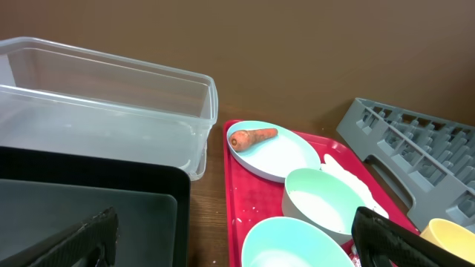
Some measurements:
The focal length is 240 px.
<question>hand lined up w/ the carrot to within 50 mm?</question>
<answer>nope</answer>
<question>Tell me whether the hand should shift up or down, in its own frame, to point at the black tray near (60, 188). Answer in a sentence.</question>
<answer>For pointing at the black tray near (60, 188), the required vertical shift in the end effector's frame is down.</answer>
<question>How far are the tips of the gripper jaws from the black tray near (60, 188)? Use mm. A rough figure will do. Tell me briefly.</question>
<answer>278 mm from the fingertips.</answer>
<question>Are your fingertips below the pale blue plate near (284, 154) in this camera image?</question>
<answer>Yep.</answer>
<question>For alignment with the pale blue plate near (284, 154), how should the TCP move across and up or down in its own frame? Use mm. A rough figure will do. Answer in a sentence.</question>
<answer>It's 92 mm to the right and 173 mm down.</answer>
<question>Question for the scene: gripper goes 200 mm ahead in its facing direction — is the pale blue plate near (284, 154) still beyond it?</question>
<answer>yep</answer>
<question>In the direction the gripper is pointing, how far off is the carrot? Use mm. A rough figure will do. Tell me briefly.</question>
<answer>307 mm forward.</answer>
